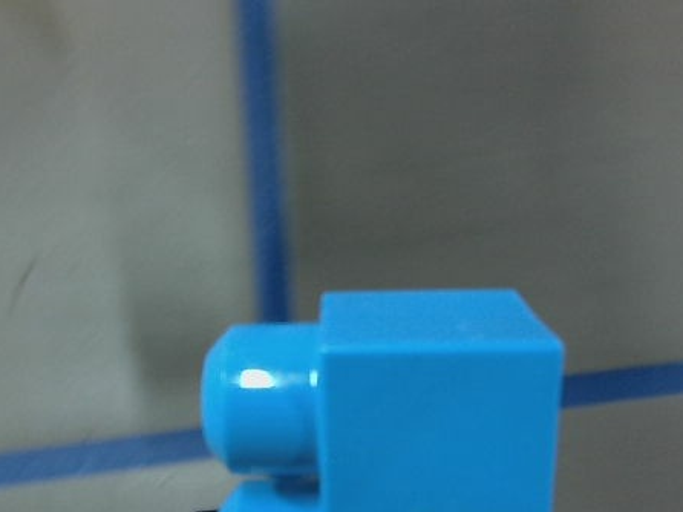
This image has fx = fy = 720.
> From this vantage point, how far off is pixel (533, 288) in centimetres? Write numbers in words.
twenty-two centimetres
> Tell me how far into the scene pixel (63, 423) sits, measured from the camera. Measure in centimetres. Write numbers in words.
twenty-one centimetres
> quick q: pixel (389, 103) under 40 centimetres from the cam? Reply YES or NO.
YES
